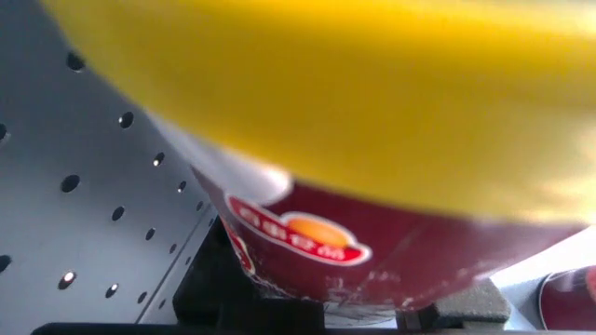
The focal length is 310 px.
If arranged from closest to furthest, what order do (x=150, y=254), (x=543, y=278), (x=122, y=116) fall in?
(x=122, y=116), (x=150, y=254), (x=543, y=278)

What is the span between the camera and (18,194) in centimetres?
7.1

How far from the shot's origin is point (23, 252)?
0.253 ft

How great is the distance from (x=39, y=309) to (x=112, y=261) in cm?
2.5

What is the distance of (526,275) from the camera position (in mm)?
227

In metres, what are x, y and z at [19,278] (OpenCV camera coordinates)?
(-0.073, 0.028, 0.079)

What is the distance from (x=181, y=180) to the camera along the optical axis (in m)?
0.135

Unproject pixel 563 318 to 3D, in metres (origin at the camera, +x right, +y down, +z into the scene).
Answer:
(0.181, 0.102, 0.207)

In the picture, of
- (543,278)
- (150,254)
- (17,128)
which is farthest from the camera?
(543,278)

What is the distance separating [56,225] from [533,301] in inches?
11.15

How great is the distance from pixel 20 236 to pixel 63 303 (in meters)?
0.034

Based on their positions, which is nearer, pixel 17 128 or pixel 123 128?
pixel 17 128

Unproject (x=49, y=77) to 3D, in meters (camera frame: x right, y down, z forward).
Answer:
(-0.059, -0.022, 0.071)

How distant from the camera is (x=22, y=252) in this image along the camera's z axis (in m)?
0.077

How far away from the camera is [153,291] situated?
146 mm

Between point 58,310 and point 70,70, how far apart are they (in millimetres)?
75

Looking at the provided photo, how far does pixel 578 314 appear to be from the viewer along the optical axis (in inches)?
8.06

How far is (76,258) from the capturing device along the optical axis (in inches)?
3.70

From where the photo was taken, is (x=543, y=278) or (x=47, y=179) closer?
(x=47, y=179)

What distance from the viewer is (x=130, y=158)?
0.101 m

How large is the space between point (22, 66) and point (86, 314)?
8.7 centimetres

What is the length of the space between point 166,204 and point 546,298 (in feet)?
0.847
